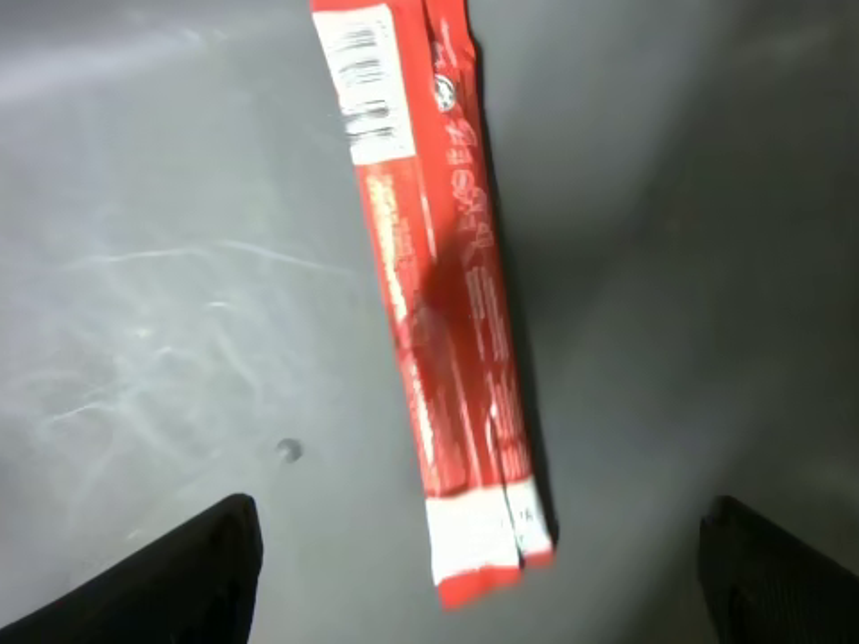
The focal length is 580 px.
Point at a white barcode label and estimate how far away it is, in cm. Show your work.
Position in the image: (357, 33)
Edges: (337, 89), (400, 78)
Apparent size = √((400 - 337)² + (89 - 78)²) = 64 px
True size ≈ 1.5 cm
Distance = focal length · true size / apparent size = 580 · 1.5 / 64 = 13.6 cm
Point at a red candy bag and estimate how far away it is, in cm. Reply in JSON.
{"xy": [396, 43], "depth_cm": 12.8}
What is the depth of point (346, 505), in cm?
15.0
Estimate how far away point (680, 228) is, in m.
0.146
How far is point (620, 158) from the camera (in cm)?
14.1
